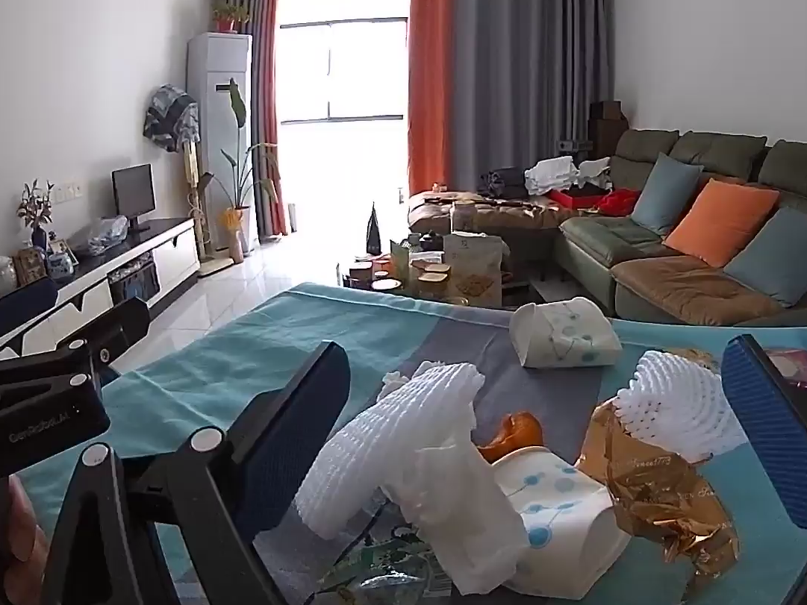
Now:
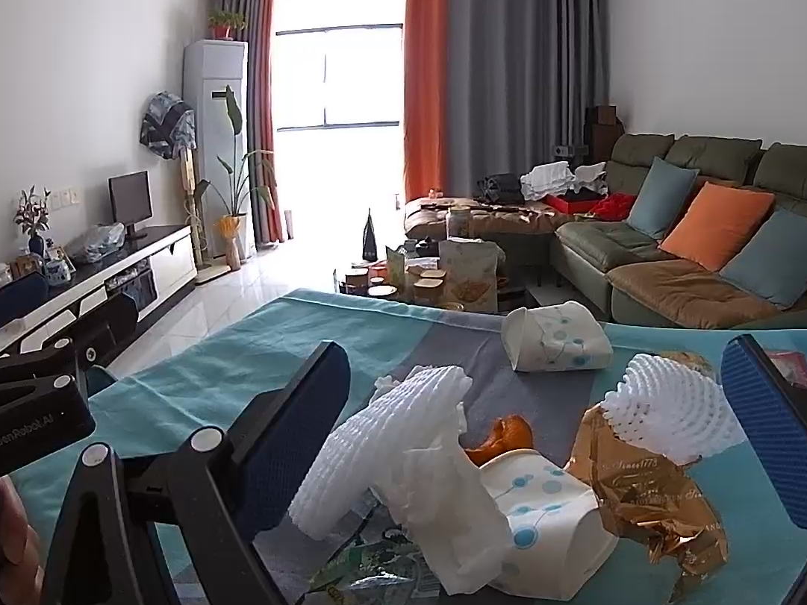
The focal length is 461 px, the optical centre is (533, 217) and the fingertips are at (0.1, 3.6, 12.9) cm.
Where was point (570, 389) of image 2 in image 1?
[579, 386]
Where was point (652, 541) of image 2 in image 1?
[667, 540]
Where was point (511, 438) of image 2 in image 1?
[521, 435]
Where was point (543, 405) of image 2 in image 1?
[552, 402]
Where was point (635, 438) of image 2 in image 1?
[647, 435]
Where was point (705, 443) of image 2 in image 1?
[717, 441]
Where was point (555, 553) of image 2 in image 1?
[569, 552]
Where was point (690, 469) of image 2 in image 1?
[701, 467]
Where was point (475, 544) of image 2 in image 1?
[489, 544]
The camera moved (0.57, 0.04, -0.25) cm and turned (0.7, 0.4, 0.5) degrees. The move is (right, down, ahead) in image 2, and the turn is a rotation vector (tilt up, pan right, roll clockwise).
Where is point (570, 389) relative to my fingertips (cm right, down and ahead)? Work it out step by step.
Match in image 1: (579, 386)
Lens distortion: small
Corrected for the turn = (579, 386) rotated by (-0.7, -0.4, -0.5) degrees = (577, 392)
Shift in x = 577 − 570 = 7 px, too small to triangulate
Depth by eye ≈ 35.3 cm
Right of the camera ≈ 3.0 cm
Down from the camera ≈ 14.0 cm
From the fingertips = (right, down, depth) − fingertips = (3.0, 14.0, 35.3) − (0.1, 3.6, 12.9) = (2.9, 10.4, 22.4) cm
Between the fingers? no
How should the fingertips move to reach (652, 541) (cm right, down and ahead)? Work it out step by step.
Match in image 1: (667, 540)
Lens distortion: too large to triangulate
Depth by eye ≈ 13.9 cm
Right of the camera ≈ 4.5 cm
Down from the camera ≈ 12.4 cm
From the fingertips = (right, down, depth) − fingertips = (4.5, 12.4, 13.9) − (0.1, 3.6, 12.9) = (4.4, 8.8, 1.0) cm
Between the fingers? no
